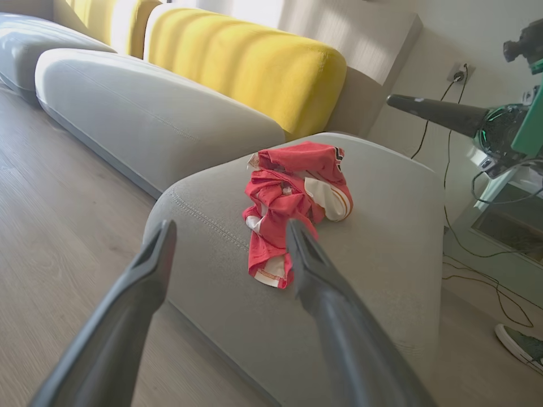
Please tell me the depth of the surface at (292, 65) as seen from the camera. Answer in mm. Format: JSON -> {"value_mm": 1132}
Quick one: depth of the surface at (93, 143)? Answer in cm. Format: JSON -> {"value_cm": 101.0}
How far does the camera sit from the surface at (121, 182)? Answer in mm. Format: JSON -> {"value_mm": 1033}
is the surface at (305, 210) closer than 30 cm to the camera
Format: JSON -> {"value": false}
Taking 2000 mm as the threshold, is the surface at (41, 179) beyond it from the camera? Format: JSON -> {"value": false}
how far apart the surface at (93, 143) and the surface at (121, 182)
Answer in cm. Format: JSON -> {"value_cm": 19.4}
